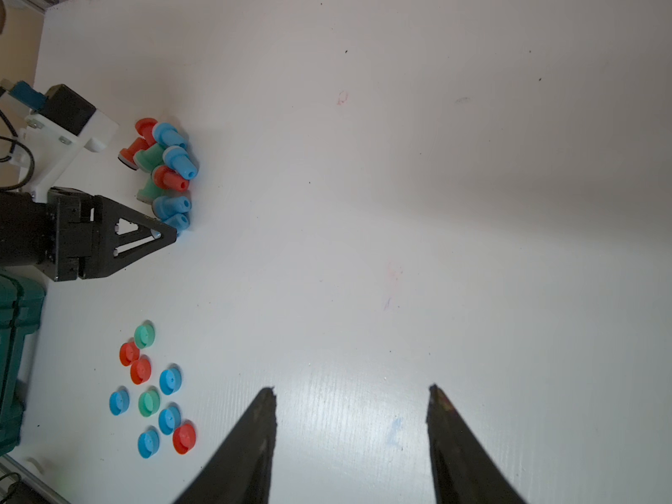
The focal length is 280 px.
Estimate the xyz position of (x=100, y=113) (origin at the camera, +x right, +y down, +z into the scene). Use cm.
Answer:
(-23.0, -12.7, 28.7)

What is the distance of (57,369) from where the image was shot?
0.431m

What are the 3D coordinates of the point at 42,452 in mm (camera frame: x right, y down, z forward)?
(-416, 265, 432)

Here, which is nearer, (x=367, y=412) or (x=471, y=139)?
(x=471, y=139)

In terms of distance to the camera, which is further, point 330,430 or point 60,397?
point 60,397

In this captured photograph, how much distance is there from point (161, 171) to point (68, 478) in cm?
40.5

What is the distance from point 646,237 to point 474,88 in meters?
0.156

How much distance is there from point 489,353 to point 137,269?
1.336ft

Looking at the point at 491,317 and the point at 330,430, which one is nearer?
the point at 491,317

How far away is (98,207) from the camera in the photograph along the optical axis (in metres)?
0.270

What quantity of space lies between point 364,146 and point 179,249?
24.5 centimetres

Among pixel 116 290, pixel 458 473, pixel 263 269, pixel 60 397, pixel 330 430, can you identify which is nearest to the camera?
pixel 458 473

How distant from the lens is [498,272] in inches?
8.21

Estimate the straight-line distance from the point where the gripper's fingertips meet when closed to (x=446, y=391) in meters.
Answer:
0.157

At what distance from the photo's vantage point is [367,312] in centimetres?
24.8

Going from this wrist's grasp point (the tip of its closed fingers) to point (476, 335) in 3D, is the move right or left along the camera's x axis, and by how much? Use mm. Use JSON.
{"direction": "right", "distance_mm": 102}

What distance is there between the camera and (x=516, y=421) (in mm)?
199

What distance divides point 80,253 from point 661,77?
0.471 meters

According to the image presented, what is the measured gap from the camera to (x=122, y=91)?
16.30 inches

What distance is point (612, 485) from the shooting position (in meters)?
0.175

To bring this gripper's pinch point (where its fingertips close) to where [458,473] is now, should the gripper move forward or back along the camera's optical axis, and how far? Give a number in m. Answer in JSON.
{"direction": "back", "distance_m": 0.029}

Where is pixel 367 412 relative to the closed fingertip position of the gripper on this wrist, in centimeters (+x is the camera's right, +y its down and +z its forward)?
(2.2, 7.9, 14.8)

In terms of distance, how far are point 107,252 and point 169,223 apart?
0.065 m

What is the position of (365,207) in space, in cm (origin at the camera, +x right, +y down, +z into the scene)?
(2.8, -3.8, 25.5)

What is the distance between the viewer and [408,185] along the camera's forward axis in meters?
0.240

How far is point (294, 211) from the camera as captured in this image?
285mm

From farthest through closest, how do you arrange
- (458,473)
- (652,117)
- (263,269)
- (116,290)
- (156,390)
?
1. (116,290)
2. (156,390)
3. (263,269)
4. (652,117)
5. (458,473)
